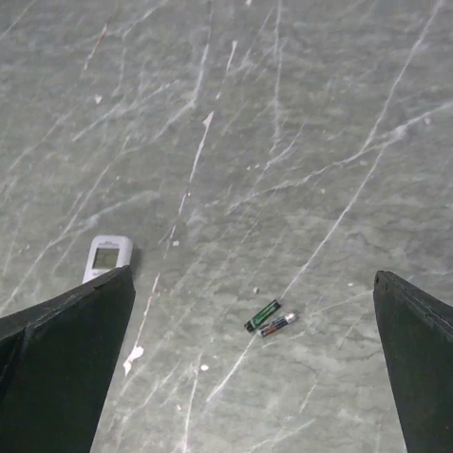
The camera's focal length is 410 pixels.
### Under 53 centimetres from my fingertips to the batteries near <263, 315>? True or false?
True

